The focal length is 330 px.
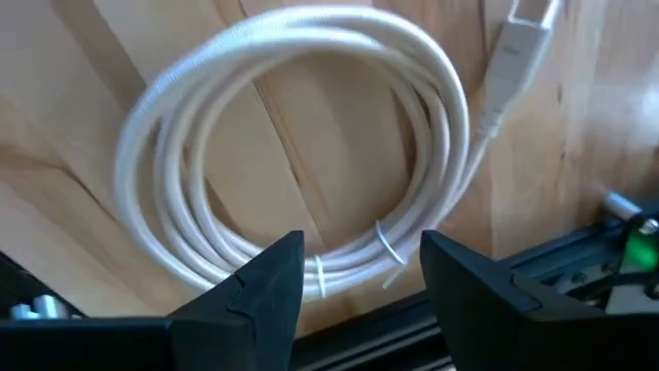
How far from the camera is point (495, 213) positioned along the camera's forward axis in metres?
0.204

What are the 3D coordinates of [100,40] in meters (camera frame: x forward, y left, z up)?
(0.113, 0.081, 0.050)

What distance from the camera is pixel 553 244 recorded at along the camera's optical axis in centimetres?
22.7

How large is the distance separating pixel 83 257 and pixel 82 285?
0.020 meters

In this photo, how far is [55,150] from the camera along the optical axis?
0.129m

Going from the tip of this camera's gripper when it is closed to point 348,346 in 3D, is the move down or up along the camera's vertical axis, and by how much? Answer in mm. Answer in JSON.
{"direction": "down", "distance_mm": 87}

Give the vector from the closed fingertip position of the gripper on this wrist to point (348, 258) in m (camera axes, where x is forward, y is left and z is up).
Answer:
(0.068, 0.004, -0.020)

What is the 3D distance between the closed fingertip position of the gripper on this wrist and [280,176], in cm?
6.4

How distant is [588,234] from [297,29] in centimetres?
23.4

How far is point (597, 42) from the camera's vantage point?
15.7 cm

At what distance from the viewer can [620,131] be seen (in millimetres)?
190

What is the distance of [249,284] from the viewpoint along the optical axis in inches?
2.71

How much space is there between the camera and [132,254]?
162mm

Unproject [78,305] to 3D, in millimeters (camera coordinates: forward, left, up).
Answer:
(172, 134, -62)

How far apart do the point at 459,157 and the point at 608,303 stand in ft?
0.611

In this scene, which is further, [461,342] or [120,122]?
[120,122]

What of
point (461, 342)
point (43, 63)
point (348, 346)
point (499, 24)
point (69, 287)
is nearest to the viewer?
point (461, 342)

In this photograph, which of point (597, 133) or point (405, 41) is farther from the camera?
point (597, 133)

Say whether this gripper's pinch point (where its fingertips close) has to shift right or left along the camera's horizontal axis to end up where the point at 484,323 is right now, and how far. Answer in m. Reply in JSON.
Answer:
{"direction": "right", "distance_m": 0.021}

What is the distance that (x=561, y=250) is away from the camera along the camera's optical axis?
0.735ft

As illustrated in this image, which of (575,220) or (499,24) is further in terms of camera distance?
(575,220)

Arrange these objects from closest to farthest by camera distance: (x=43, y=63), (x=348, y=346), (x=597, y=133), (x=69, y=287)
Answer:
1. (x=43, y=63)
2. (x=69, y=287)
3. (x=597, y=133)
4. (x=348, y=346)

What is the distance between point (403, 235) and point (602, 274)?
161 mm

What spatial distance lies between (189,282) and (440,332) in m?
0.161

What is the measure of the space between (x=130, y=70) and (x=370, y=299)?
0.601 feet

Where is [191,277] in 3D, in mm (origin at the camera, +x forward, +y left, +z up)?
(162, 71, -45)

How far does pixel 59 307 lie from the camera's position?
16.4 cm
